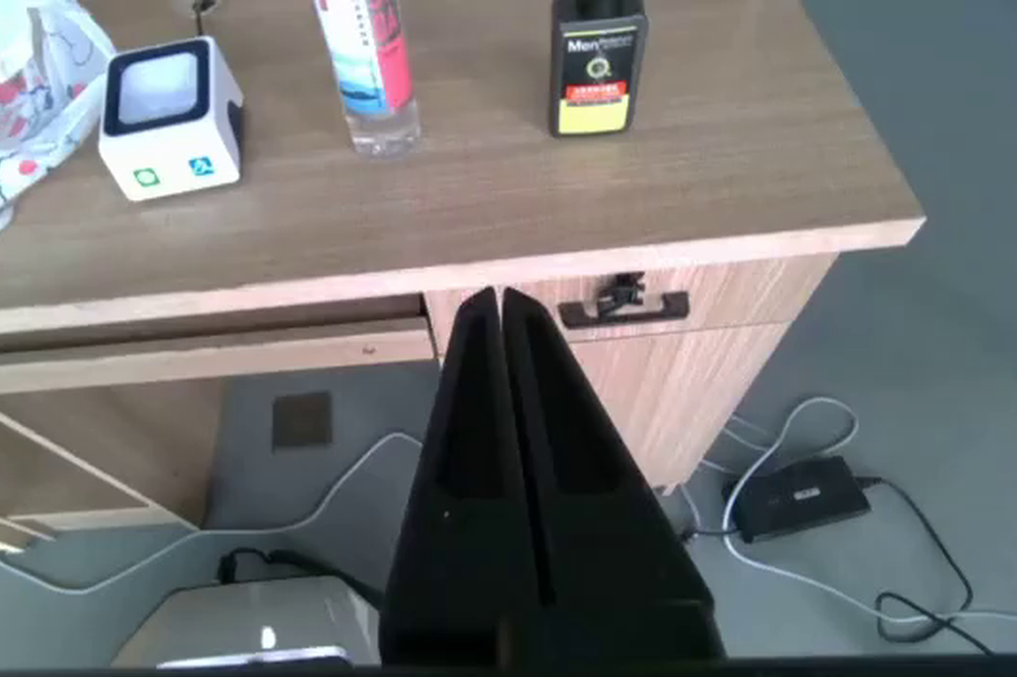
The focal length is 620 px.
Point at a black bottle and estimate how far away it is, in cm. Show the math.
Location: (601, 27)
Edges: (551, 66), (639, 70)
Apparent size = √((639 − 551)² + (70 − 66)²) = 88 px
Actual size ≈ 6.3 cm
Depth = focal length × actual size ÷ apparent size = 620 × 6.3 ÷ 88 = 44.4 cm
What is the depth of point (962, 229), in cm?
135.4
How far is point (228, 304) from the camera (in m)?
0.47
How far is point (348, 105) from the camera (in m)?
0.48
